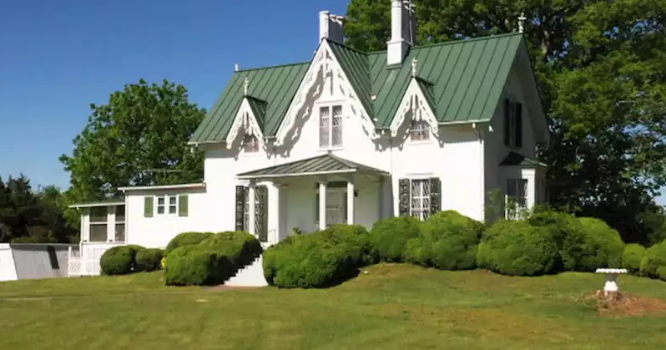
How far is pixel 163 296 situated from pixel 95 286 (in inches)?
254

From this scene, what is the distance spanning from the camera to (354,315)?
1697 cm

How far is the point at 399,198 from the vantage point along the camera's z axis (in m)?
31.4

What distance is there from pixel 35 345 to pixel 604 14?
2766cm

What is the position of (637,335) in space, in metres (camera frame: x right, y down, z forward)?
(5.29, 2.79, 14.61)

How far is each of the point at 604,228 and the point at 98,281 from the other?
1768cm

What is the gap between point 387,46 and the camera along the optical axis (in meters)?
36.8

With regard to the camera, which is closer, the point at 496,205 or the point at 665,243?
the point at 665,243

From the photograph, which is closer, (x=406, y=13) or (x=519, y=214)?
(x=519, y=214)

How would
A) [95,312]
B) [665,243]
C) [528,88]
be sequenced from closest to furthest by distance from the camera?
[95,312] → [665,243] → [528,88]

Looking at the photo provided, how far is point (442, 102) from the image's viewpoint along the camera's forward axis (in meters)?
31.4

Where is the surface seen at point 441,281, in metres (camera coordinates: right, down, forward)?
(3.05, 3.02, 23.63)

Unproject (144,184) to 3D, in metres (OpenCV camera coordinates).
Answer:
(-12.48, 0.61, 54.98)

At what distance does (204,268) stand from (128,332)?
34.2 feet

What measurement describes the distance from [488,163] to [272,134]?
911cm

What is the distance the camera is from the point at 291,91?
3584 cm

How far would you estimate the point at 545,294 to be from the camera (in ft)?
67.4

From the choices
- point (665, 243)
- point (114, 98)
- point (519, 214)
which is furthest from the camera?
point (114, 98)

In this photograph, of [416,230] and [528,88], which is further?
[528,88]

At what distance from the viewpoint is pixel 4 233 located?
4955 centimetres

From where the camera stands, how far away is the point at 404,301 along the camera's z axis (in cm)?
2010

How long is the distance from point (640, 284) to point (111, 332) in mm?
13967

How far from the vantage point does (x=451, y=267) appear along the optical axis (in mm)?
25181
